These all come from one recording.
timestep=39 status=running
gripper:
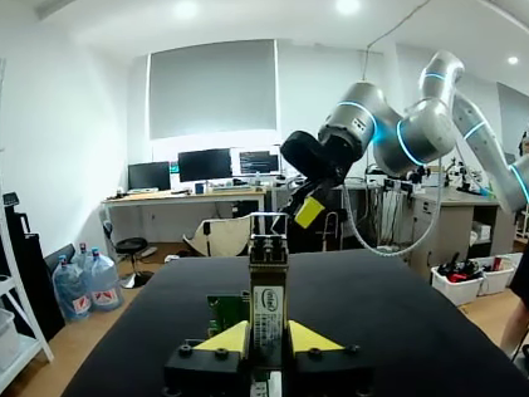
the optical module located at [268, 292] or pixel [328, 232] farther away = pixel [328, 232]
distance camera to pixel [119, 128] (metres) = 2.90
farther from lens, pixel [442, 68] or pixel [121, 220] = pixel [121, 220]
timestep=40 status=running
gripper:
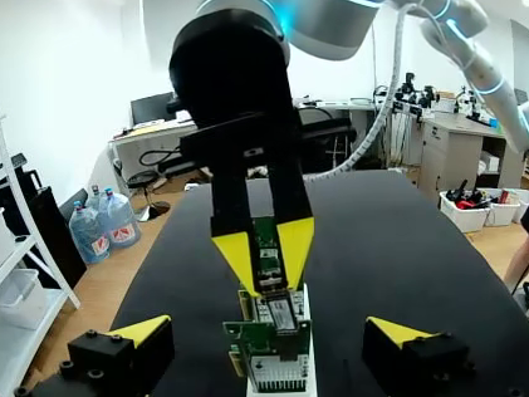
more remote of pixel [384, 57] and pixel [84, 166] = pixel [384, 57]
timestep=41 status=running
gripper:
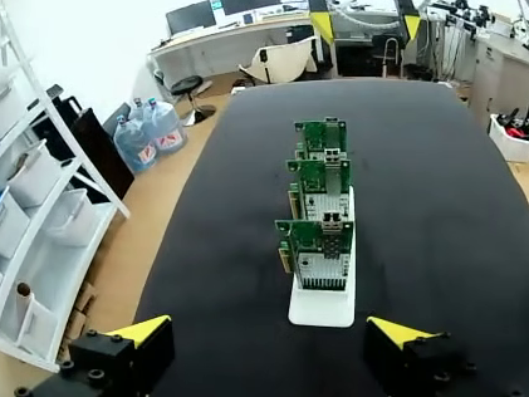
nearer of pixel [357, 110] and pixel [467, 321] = pixel [467, 321]
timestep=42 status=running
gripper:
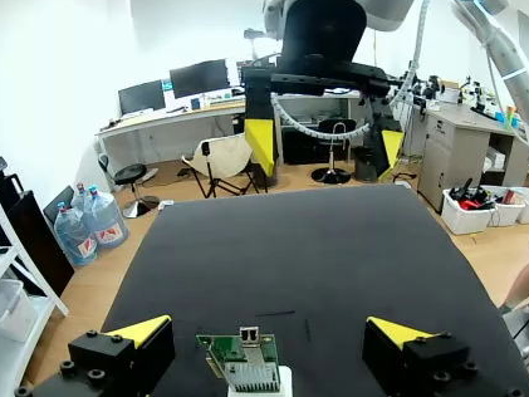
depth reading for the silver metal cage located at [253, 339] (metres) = 0.19
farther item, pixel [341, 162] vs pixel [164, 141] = pixel [164, 141]
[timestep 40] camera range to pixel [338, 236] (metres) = 0.51
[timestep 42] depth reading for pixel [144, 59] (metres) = 2.60
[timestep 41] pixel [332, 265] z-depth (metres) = 0.24
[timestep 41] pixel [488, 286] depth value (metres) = 0.25
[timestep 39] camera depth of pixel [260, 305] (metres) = 0.12
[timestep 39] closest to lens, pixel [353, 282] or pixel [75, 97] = pixel [353, 282]
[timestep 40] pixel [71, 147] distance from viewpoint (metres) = 1.95
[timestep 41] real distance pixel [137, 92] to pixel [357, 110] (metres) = 2.48
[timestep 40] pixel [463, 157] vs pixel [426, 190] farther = pixel [426, 190]
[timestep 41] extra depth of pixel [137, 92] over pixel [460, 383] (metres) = 2.29
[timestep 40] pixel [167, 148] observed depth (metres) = 3.18
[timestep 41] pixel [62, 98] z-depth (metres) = 1.50
